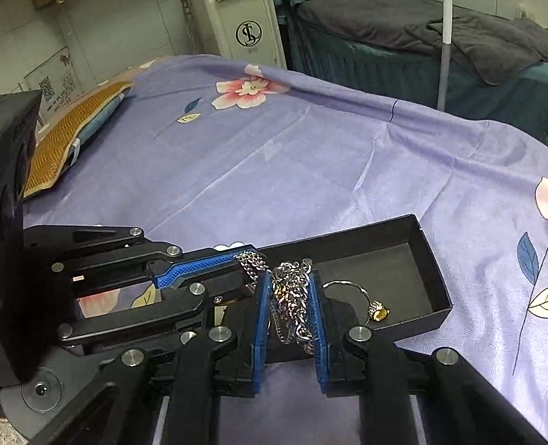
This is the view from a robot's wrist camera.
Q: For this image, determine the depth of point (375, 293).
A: 23.8 cm
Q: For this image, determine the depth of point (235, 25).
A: 112.9 cm
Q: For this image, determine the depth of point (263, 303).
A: 10.0 cm
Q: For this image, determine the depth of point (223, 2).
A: 102.0 cm
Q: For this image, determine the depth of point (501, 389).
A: 13.2 cm
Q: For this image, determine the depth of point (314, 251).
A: 25.8 cm
